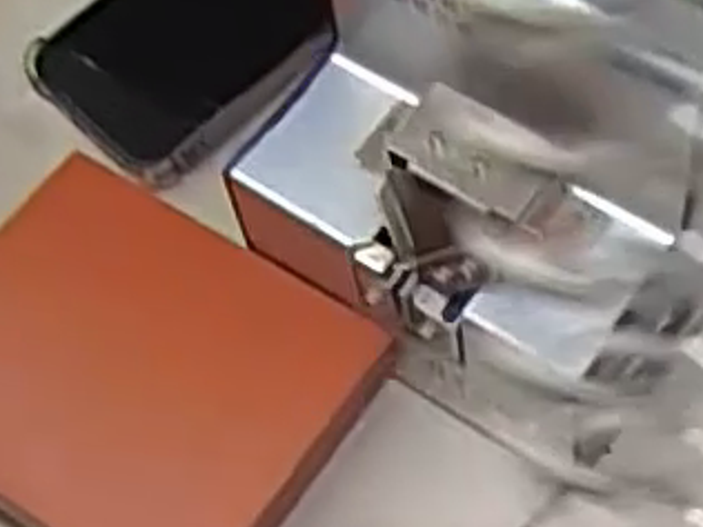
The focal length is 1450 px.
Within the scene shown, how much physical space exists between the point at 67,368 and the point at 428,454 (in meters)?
0.116

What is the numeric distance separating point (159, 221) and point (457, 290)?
0.117 m

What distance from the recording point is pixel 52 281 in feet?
1.562

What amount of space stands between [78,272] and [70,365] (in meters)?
0.031

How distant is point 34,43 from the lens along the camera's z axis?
0.571 metres

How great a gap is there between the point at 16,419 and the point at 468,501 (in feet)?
0.465

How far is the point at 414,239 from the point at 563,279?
45 mm

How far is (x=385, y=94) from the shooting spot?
0.436m

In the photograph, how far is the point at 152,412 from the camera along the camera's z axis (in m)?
0.462

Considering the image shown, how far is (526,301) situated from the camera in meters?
0.396

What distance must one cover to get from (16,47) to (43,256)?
12.4 cm

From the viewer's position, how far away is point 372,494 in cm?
44.3

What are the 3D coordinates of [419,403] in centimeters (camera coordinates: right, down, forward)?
(2.2, 4.4, 46.4)

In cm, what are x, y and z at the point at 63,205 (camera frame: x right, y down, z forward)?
(-9.2, -1.9, 47.9)

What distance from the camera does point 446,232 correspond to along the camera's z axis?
404mm

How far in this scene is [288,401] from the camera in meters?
0.456

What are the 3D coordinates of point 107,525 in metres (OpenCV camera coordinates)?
(-0.072, 0.078, 0.450)

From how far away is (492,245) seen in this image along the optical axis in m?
0.392
